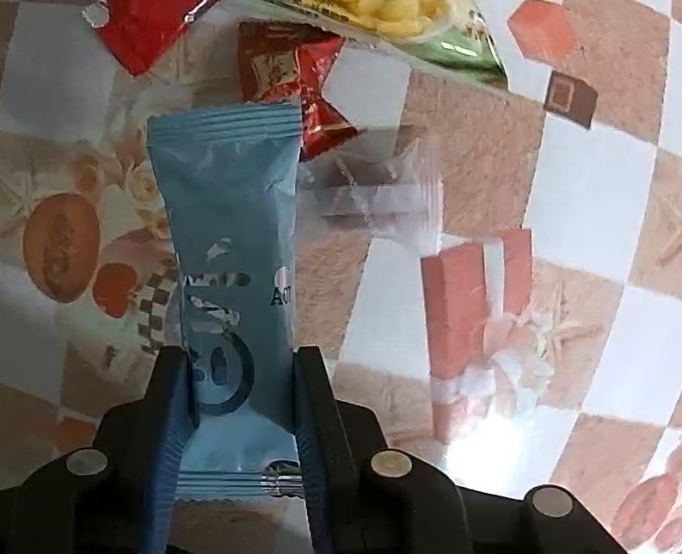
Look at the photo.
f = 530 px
1. Pixel <96, 172> is less than 40 centimetres from camera, true? Write 1 for yes and 0 for no.
1
2. Pixel <40, 307> is less than 12 centimetres from camera, true? Write 1 for yes and 0 for no.
0
3. Pixel <443, 409> is less than 9.7 centimetres from camera, true? Write 1 for yes and 0 for no.
0
4. Pixel <280, 470> is less than 6 centimetres from camera, true? Write 1 for yes and 0 for no.
0
